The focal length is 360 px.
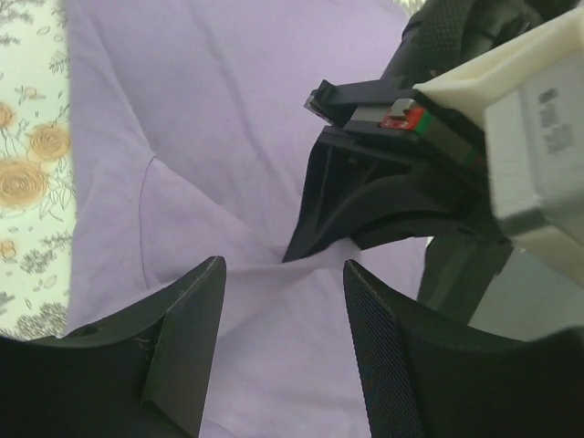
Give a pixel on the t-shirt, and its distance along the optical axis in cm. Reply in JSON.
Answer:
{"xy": [210, 119], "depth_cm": 35.3}

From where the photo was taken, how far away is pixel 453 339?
0.220 feet

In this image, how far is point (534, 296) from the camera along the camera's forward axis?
563 mm

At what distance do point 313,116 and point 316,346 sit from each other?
254 millimetres

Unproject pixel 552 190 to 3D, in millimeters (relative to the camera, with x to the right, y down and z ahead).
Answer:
(51, -6, 68)

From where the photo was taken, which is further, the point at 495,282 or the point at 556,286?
the point at 556,286

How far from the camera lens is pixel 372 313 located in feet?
0.32

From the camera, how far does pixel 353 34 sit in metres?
0.46

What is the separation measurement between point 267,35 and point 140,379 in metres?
0.41

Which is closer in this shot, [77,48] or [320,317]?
[77,48]

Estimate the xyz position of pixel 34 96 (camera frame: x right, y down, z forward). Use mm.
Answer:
(-204, -102, 287)

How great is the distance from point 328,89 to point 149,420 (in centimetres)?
16.0

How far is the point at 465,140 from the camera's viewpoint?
0.12m

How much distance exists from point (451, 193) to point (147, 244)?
0.24 metres

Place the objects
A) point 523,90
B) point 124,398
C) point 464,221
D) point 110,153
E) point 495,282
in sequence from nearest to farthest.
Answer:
point 124,398 → point 523,90 → point 464,221 → point 110,153 → point 495,282

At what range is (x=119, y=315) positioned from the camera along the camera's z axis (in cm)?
8.7

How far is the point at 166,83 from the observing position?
1.109 feet

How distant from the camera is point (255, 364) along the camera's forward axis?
339 millimetres
